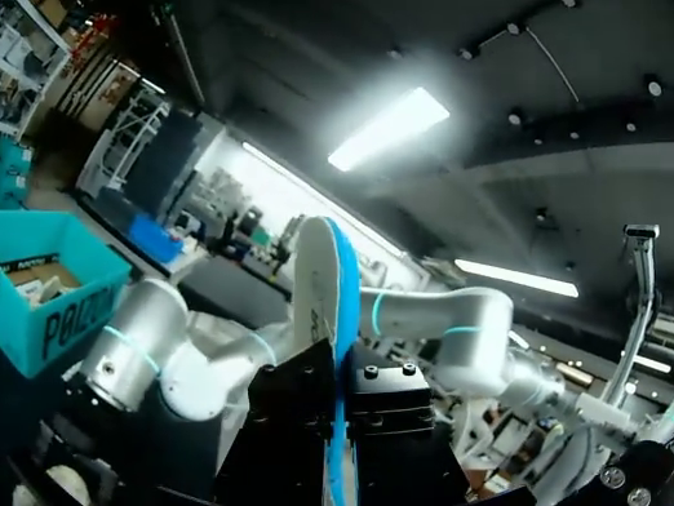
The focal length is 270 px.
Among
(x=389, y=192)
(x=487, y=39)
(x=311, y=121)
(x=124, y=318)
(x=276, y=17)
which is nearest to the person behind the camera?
(x=124, y=318)

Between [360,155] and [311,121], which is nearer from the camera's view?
[360,155]

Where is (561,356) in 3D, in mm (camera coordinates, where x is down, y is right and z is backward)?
(2111, 4437, -3759)

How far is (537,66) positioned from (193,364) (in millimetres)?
2442

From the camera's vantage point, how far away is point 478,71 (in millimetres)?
1639

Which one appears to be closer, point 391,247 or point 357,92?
point 357,92

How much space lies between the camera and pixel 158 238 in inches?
51.19

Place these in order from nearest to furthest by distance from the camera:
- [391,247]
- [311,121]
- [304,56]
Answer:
[304,56] → [311,121] → [391,247]

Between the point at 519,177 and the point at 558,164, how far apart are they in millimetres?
507

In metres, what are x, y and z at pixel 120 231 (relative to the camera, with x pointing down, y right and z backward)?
(-0.106, -1.177, -1.140)

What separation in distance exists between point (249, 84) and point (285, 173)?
1.827 meters

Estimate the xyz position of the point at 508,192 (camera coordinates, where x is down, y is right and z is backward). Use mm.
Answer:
(-685, 1989, -2672)

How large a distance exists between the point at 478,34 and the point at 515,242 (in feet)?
9.659

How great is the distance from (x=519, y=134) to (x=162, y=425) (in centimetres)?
292.5

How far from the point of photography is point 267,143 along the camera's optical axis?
14.948 feet

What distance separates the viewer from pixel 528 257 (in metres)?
3.465

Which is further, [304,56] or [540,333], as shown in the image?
[540,333]

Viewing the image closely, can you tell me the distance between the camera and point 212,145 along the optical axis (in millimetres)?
4531

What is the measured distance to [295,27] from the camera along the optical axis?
2113mm

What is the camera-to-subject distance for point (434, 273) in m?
5.100

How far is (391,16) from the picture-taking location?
156.1 centimetres

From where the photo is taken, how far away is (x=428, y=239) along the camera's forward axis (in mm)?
5032

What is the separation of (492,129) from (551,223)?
1.475 m
